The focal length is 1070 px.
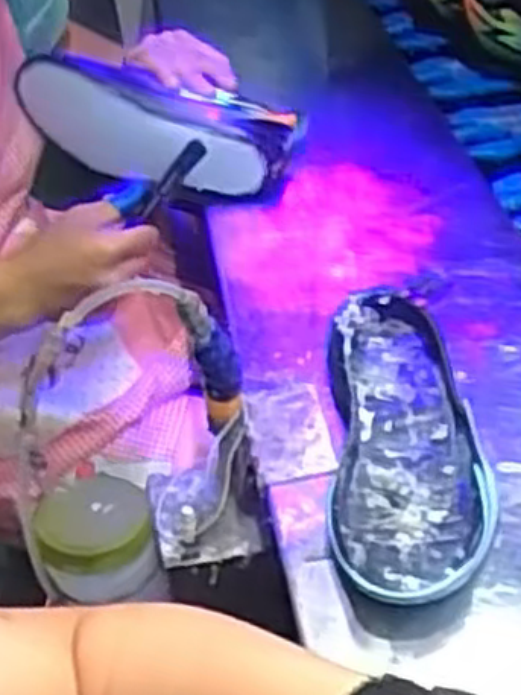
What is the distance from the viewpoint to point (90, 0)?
1.519 meters

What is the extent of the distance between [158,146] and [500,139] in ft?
1.157

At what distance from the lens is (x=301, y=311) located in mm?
799

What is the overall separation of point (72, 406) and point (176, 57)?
31.3 cm

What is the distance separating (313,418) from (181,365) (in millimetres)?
291

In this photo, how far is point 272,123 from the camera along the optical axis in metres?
0.921

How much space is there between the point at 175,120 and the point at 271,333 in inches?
8.81

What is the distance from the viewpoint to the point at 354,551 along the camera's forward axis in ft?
1.920

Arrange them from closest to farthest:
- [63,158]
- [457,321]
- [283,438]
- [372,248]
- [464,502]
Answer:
[464,502]
[283,438]
[457,321]
[372,248]
[63,158]

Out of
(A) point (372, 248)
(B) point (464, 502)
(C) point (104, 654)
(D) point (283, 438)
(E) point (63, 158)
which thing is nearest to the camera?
(C) point (104, 654)

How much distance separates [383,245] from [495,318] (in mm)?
125

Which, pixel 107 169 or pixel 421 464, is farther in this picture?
pixel 107 169

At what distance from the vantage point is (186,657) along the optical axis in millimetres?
364

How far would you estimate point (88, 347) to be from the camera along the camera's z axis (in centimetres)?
92.3

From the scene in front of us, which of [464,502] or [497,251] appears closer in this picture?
[464,502]

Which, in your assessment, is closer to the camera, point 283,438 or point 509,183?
point 283,438

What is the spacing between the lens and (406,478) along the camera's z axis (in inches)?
24.70

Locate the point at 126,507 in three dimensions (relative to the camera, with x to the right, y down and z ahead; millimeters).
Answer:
(-89, 107, 715)

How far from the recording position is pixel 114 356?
936 mm

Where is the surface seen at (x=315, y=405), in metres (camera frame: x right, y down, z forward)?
(0.036, 0.038, 0.704)

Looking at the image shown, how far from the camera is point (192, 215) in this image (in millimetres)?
1155

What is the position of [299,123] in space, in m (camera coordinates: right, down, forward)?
(0.035, -0.195, 0.939)

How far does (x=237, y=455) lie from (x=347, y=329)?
0.112 m
